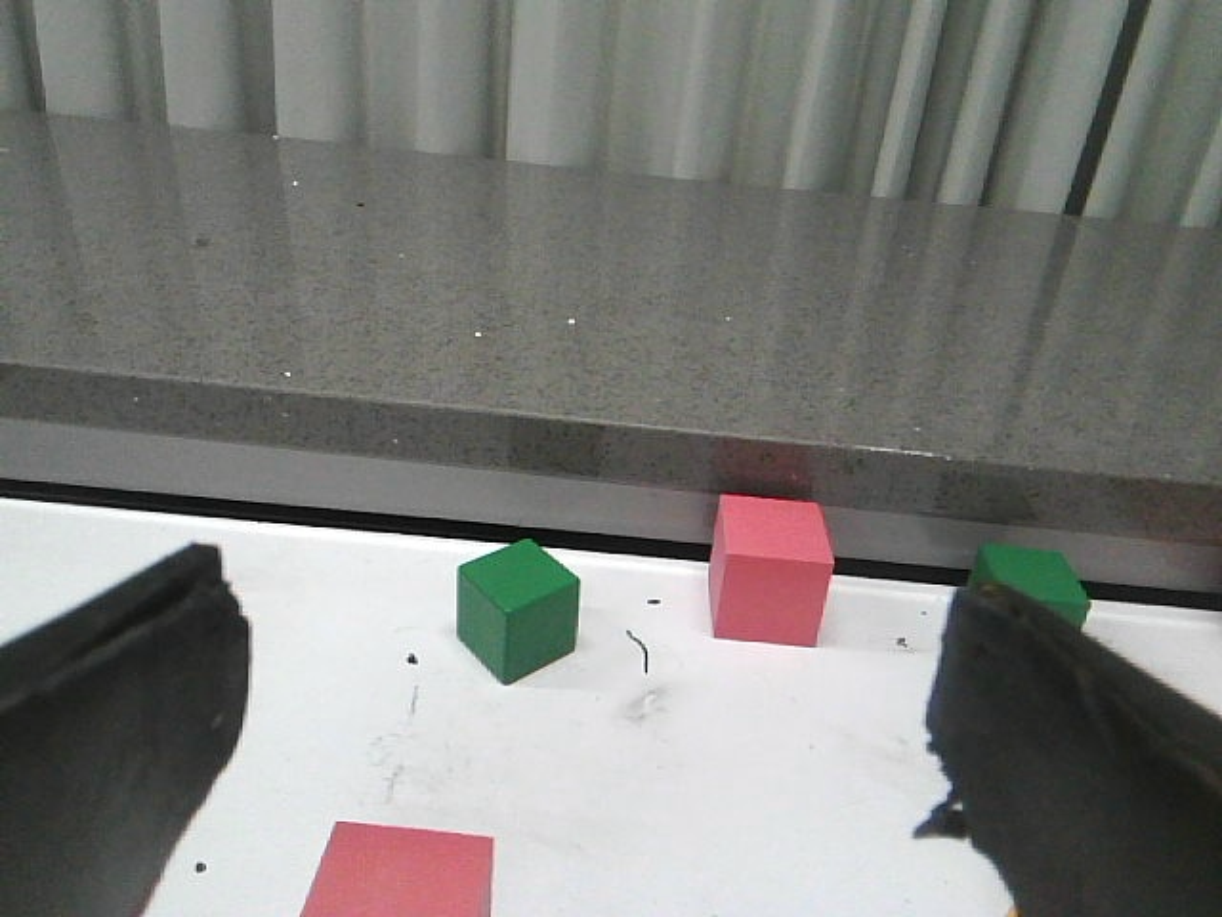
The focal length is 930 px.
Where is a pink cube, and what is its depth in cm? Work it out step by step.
Pixel: (770, 568)
Edge pixels: (764, 640), (778, 499)
Size in pixels = √((778 − 764)² + (640 − 499)²) = 142 px
Real size ≈ 8.1 cm
Distance from the camera = focal length × real size ÷ size in pixels = 930 × 8.1 ÷ 142 = 53.0 cm
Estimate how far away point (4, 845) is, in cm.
6.3
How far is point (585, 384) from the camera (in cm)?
59.9
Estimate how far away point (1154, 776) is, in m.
0.069
